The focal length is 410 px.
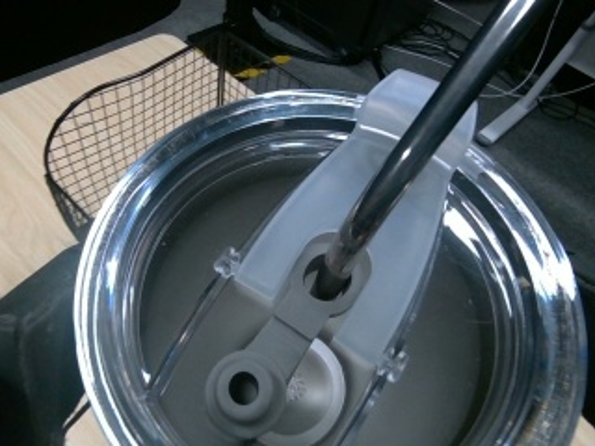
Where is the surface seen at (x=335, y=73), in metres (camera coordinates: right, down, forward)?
(0.158, -0.626, 1.697)

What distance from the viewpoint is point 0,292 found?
0.360 meters

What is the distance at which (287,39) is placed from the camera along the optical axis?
1.756m

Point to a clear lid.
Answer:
[328,279]

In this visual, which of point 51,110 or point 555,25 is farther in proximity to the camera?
point 555,25

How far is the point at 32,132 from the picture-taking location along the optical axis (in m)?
0.471

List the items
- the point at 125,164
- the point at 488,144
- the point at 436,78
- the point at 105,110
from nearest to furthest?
the point at 125,164
the point at 105,110
the point at 488,144
the point at 436,78

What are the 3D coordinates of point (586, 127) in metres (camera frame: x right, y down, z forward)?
(1.275, -0.424, 1.848)

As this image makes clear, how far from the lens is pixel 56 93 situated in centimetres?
51.7

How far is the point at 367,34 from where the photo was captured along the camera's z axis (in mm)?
1666

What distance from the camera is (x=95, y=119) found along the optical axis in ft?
1.646

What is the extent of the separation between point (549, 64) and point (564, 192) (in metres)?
0.589

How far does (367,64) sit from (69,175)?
1.585 m

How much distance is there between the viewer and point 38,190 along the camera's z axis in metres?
0.428

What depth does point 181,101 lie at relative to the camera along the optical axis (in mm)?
552

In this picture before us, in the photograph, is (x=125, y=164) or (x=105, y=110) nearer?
(x=125, y=164)

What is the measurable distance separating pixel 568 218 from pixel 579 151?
1.386 ft

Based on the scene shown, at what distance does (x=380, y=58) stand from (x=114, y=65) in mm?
1473
